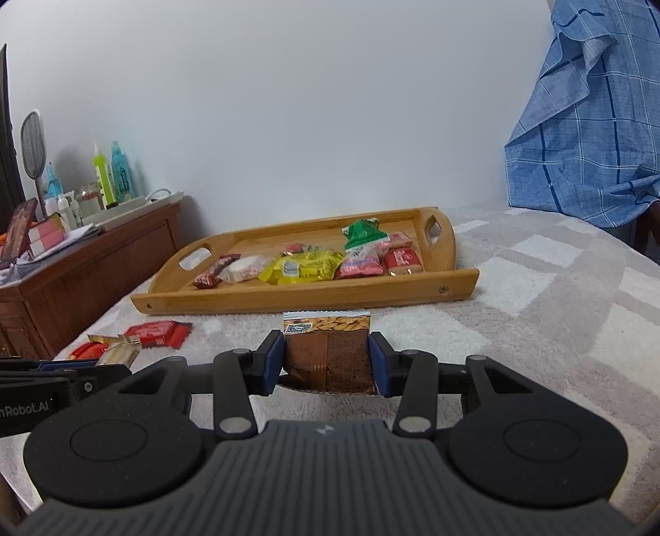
What's the depth of the grey-and-white checked blanket at x=536, y=288 in this frame?
Approx. 24.1 centimetres.
Need depth of point x=76, y=309 from the camera.
Approx. 39.5 centimetres.
what depth is point x=330, y=396 at
Approx. 18.6 centimetres.
Quick one: the brown almond snack packet at x=325, y=351 or the wooden tray at x=330, y=298, which is farther out from the camera?
The wooden tray.
I'm trying to figure out if the red bar wrapper at x=159, y=332 or point x=81, y=183 is closer to the camera. Which?
The red bar wrapper at x=159, y=332.
Guess how far point x=545, y=87 is from the lens.
Approx. 49.1 centimetres.
Range to point x=488, y=115?
Approx. 58.0 centimetres.
Tell me the distance from the viewpoint to point x=331, y=248.
Approx. 41.2 centimetres.
